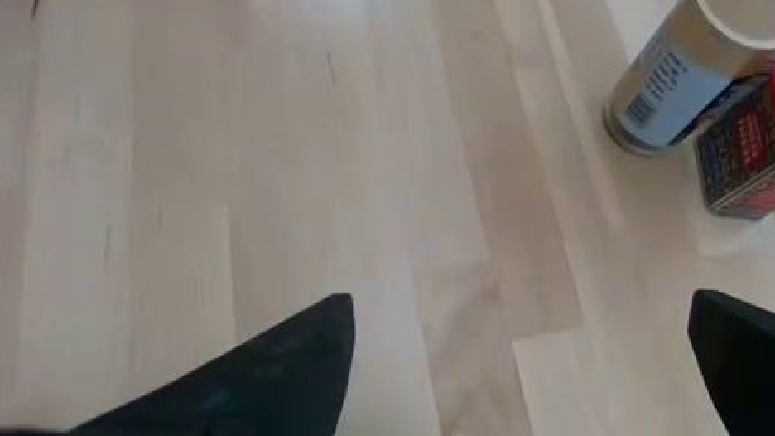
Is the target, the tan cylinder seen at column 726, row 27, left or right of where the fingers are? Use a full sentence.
To grasp the tan cylinder seen at column 726, row 27, the jaws have to slide right.
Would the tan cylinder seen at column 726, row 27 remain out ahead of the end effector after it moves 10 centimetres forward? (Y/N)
Y.
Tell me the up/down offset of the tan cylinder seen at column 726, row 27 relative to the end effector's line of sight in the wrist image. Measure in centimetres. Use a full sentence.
The gripper's vertical error to the tan cylinder seen at column 726, row 27, expressed in its own frame, is 5.7 centimetres up.
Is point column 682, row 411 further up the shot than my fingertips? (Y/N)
N.
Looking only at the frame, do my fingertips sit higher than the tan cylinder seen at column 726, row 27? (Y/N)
N.
